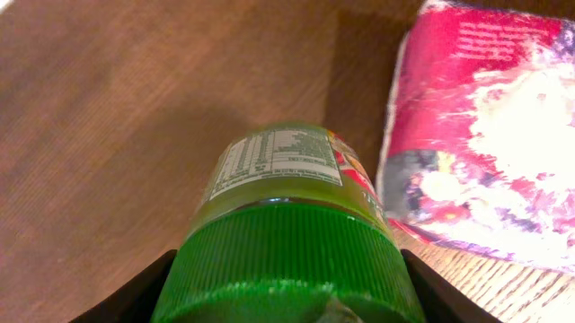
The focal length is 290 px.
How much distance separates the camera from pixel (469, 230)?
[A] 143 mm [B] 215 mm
[A]
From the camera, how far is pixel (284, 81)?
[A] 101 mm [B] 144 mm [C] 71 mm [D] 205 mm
[D]
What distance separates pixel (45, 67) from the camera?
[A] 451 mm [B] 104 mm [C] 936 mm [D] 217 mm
[D]
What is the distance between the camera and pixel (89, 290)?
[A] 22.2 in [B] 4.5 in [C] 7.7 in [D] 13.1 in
[C]
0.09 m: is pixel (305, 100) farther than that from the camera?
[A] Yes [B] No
[A]
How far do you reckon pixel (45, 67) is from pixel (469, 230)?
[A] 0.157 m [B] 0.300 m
[B]
